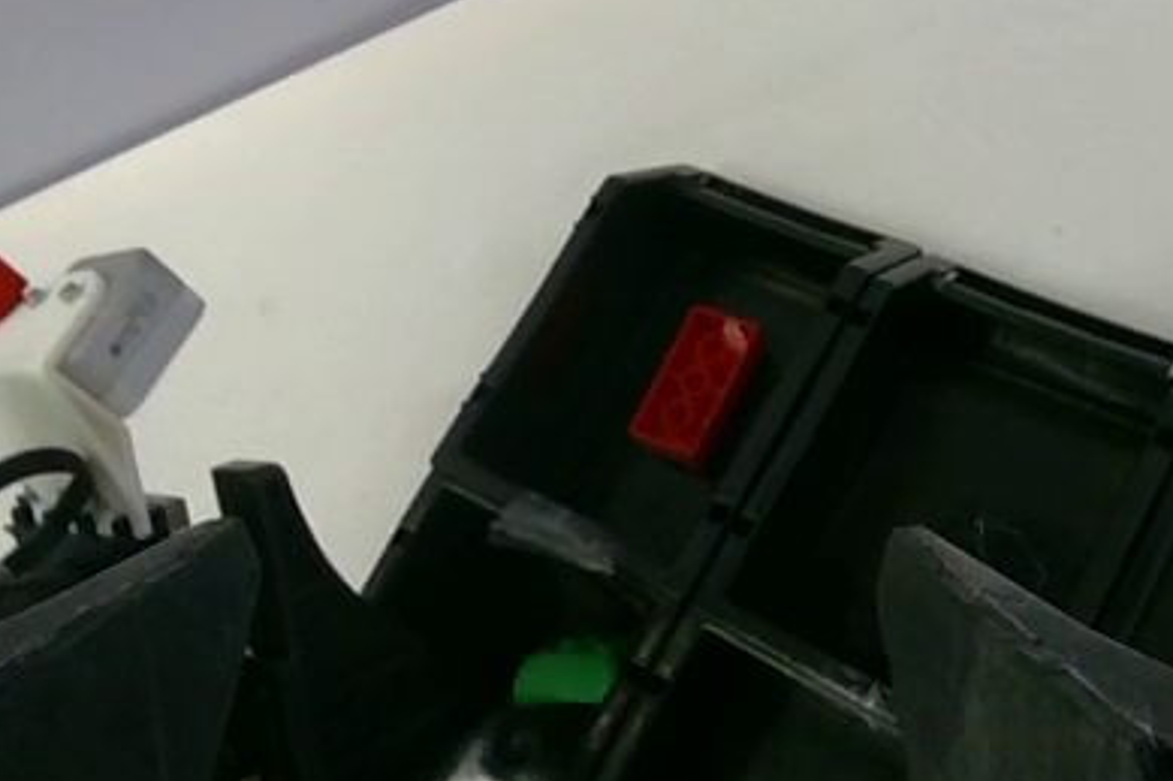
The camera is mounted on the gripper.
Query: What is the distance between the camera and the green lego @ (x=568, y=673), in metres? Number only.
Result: 0.469
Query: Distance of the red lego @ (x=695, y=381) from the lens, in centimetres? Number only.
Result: 50.6
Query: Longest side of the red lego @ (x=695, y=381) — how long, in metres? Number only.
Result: 0.066
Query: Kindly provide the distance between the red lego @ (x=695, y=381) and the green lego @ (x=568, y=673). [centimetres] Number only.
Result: 13.3
